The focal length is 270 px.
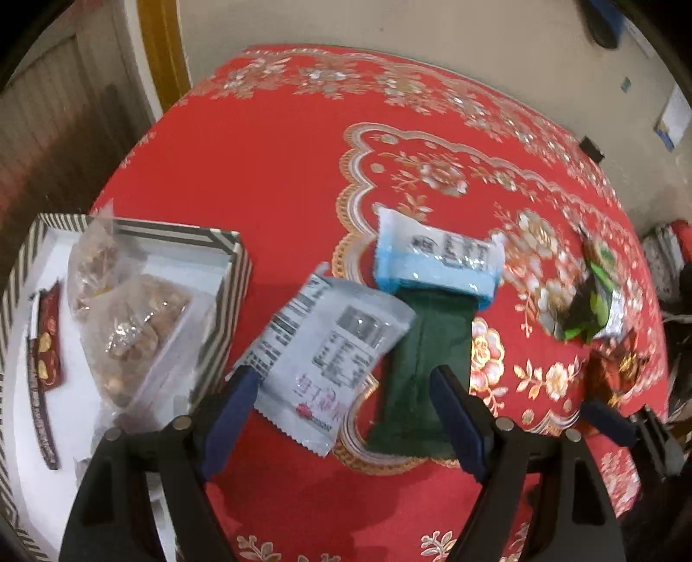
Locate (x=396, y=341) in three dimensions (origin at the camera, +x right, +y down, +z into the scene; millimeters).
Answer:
(27, 21, 126)

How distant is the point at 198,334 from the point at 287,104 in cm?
24.8

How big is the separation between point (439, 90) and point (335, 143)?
0.825 ft

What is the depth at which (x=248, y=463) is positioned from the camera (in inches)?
4.32

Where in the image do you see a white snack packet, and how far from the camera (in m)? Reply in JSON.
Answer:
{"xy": [329, 345], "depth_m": 0.117}

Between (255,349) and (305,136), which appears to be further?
(305,136)

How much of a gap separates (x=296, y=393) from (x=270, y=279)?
67 mm

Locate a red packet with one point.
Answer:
[45, 345]

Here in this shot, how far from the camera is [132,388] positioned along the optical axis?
0.306ft

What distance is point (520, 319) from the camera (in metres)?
0.158

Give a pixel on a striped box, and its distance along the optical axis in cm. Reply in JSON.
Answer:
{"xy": [233, 276], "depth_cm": 11.3}

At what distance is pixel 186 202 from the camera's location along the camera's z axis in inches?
6.35

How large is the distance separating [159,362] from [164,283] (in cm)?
3.7

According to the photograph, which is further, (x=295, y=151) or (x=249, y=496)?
(x=295, y=151)

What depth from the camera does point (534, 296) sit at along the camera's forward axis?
0.168 metres

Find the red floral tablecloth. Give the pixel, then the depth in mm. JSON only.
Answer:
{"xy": [267, 172], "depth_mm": 178}

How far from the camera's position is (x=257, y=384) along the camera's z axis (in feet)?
0.358

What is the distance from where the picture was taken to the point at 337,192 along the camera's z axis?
177mm

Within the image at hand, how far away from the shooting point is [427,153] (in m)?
0.210

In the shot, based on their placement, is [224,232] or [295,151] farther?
[295,151]

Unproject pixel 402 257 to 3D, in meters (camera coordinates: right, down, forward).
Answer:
(0.031, -0.020, 0.133)

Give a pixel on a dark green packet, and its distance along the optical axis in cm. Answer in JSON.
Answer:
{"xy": [427, 362], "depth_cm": 12.8}
